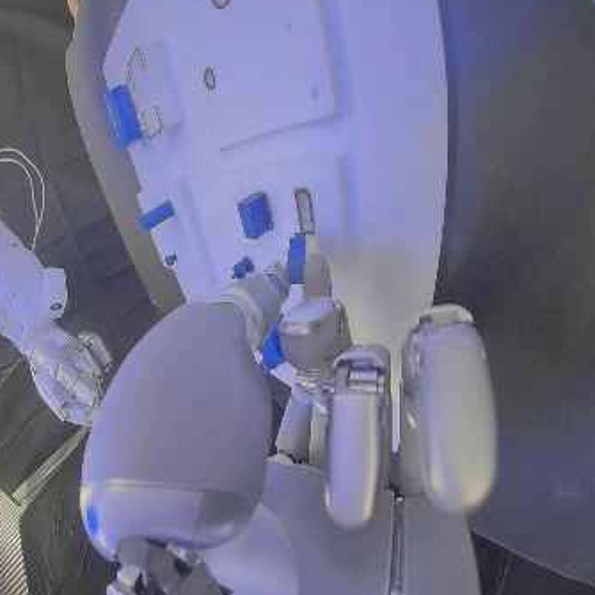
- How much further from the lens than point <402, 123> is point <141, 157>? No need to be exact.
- 17 centimeters.
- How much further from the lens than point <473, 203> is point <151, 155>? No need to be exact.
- 15 centimeters.
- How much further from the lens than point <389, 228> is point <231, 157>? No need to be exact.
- 4 centimeters.
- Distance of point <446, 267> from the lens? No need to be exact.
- 11 centimeters.
